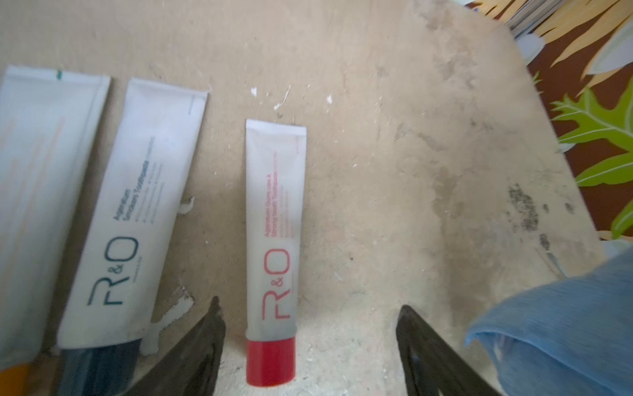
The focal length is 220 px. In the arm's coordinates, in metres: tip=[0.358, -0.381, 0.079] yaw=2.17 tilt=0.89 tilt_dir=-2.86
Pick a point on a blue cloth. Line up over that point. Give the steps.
Blue cloth: pixel (555, 336)
Going straight down, the gripper lands at: (291, 310)
Offset right in the picture ≈ 0.118 m
Offset up in the picture ≈ -0.009 m
Picture right, in the arm's axes = (cos(yaw), sin(yaw)) = (cos(2.17), sin(2.17)) = (-0.564, 0.826)
Picture up, in the arm's axes = (-sin(yaw), cos(yaw)) = (-0.826, -0.564)
Move = offset right × picture right + offset up × picture up = 0.118 × (-0.564, 0.826) + (-0.009) × (-0.826, -0.564) = (-0.059, 0.103) m
Goal = tip + move = (0.358, -0.381) + (-0.059, 0.103) = (0.299, -0.278) m
Length of the move = √((-0.059)² + 0.103²) = 0.119 m
Lined up already (within 0.02 m)? 0.119 ≥ 0.02, so no
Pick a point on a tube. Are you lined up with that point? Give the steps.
Tube: pixel (275, 143)
Going straight down, the gripper lands at: (291, 310)
Offset right in the picture ≈ -0.013 m
Offset up in the picture ≈ 0.110 m
Picture right, in the arm's axes = (cos(yaw), sin(yaw)) = (cos(2.17), sin(2.17)) = (-0.564, 0.826)
Picture up, in the arm's axes = (-sin(yaw), cos(yaw)) = (-0.826, -0.564)
Move = offset right × picture right + offset up × picture up = -0.013 × (-0.564, 0.826) + 0.110 × (-0.826, -0.564) = (-0.084, -0.073) m
Goal = tip + move = (0.358, -0.381) + (-0.084, -0.073) = (0.274, -0.454) m
Length of the move = √((-0.084)² + (-0.073)²) = 0.111 m
Lined up (within 0.02 m)? 0.111 ≥ 0.02, so no
